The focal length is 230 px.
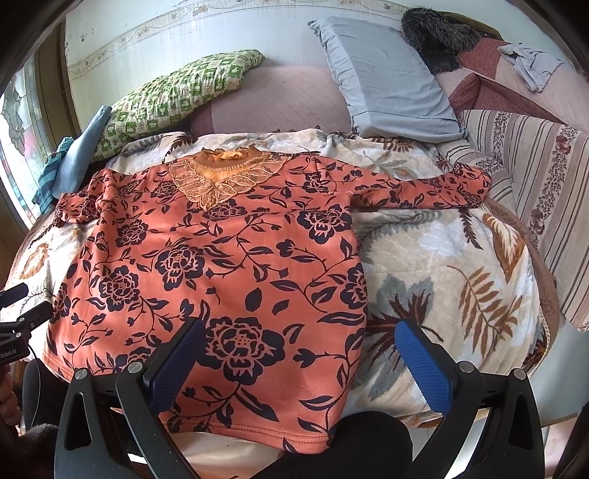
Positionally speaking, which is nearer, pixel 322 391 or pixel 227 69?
pixel 322 391

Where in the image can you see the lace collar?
(220,177)

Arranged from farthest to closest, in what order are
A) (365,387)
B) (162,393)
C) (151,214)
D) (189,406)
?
(151,214), (365,387), (189,406), (162,393)

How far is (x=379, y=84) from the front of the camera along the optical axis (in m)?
0.47

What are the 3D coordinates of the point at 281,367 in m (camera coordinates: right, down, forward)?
(-0.016, 0.108, 0.189)

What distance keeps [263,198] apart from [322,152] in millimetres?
212

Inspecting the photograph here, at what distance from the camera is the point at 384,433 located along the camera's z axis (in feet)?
0.56

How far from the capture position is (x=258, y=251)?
287 mm

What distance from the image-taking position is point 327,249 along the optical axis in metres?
0.29

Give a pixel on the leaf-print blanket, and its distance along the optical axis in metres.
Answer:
(441, 265), 0.285 metres

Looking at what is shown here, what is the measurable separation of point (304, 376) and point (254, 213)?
0.25 meters

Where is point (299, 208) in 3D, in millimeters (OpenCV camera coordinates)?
(2, -68, 359)

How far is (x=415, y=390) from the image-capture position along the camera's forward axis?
7.80 inches

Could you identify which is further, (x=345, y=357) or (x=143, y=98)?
(x=143, y=98)

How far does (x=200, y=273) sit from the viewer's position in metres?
0.26

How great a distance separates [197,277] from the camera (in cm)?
25.3

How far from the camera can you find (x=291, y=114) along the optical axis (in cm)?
60.1

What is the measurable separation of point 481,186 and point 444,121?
24.2 centimetres

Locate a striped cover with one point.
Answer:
[533,192]

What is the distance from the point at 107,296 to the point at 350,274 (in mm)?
327
